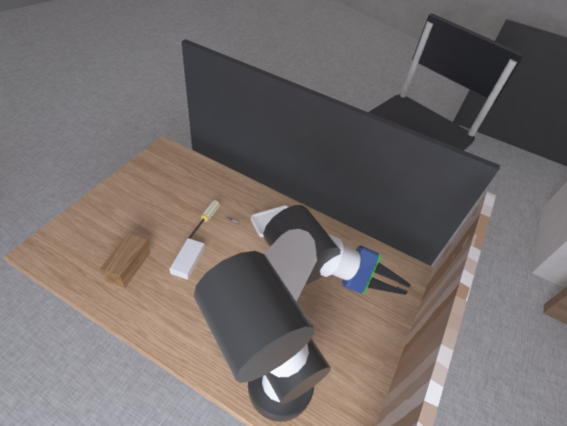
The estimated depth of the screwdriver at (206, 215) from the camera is 1098 millimeters.
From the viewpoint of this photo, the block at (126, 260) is 941 millimeters away.
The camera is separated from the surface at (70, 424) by 1301 millimeters.
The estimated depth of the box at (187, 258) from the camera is 998 millimeters.
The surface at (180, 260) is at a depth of 993 millimeters.
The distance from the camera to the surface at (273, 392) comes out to 761 millimeters.
